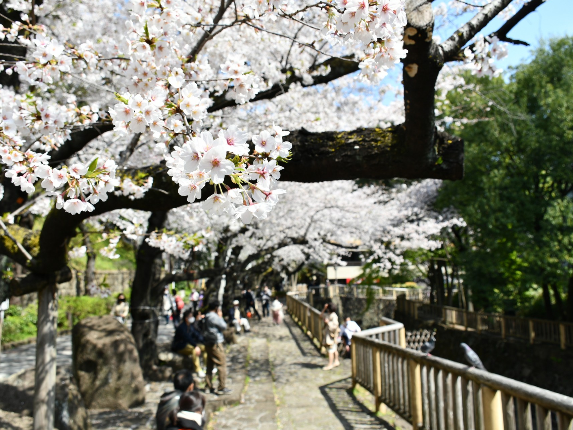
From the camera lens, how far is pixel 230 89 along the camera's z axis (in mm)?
3391

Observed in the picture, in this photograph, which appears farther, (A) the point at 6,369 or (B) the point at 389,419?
(A) the point at 6,369

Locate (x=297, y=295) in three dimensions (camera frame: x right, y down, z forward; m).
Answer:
(0.78, 5.54, 30.38)

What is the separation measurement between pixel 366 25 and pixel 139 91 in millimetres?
1559

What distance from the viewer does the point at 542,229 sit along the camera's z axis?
510 inches

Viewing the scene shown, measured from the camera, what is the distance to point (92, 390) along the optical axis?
267 inches

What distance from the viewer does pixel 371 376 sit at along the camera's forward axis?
6999 millimetres

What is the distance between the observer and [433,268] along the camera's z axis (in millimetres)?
21669

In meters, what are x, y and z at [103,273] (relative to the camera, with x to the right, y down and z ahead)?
(-11.45, 3.66, 27.43)

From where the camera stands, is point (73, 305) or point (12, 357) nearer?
point (12, 357)

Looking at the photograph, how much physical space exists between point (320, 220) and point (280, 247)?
7.65 ft

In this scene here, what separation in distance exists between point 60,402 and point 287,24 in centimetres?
636

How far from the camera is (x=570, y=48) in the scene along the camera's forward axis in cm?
1430

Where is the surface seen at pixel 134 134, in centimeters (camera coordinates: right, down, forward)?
(-180, -95, 519)

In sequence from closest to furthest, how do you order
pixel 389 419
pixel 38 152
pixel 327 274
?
pixel 38 152 < pixel 389 419 < pixel 327 274

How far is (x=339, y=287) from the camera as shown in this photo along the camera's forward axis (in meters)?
29.9

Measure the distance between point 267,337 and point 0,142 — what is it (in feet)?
49.2

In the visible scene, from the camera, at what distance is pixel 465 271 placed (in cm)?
1572

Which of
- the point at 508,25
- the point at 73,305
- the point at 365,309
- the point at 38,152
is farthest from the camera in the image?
the point at 365,309

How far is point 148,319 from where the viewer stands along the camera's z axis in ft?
29.5

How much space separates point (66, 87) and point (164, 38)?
26.5 ft

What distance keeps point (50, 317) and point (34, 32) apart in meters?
2.59

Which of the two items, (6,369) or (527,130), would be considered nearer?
(6,369)
